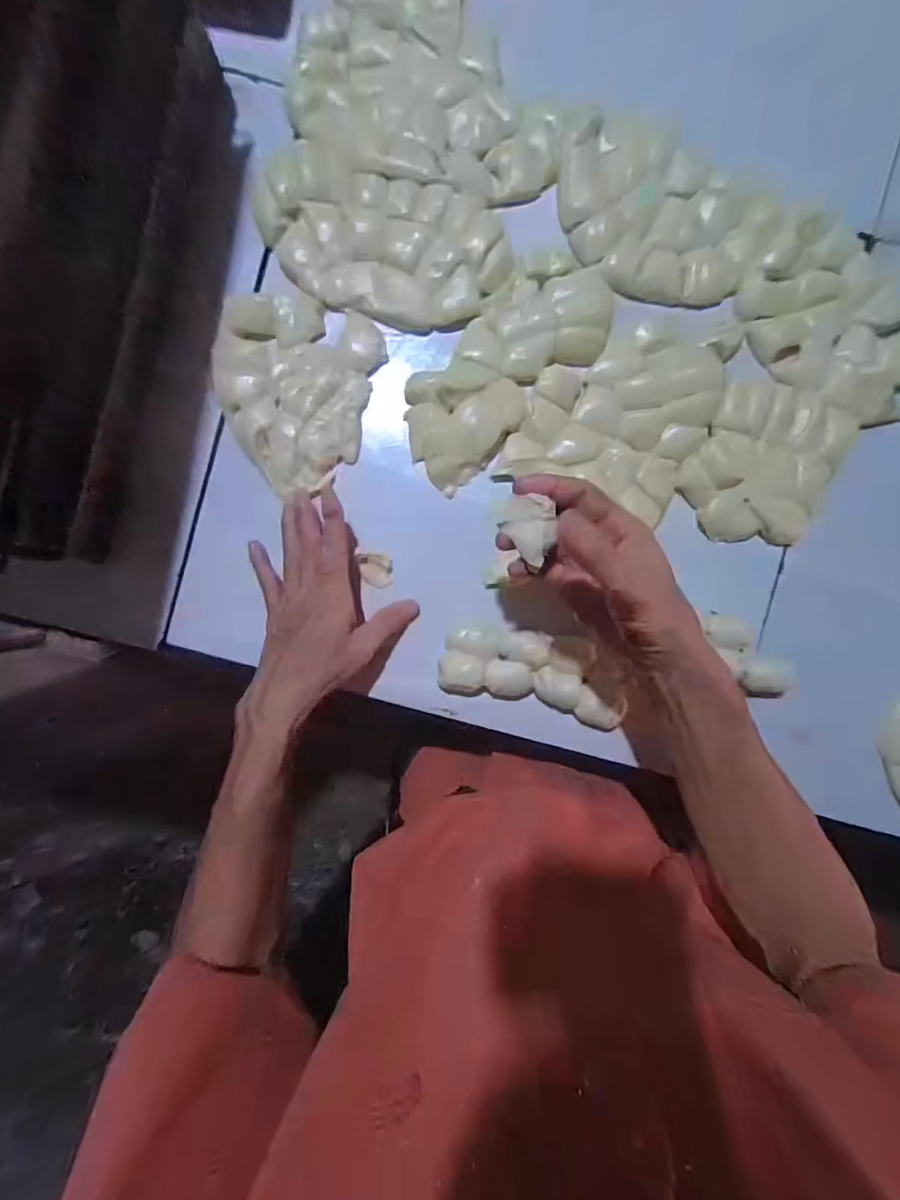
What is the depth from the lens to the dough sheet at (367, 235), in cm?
39.6
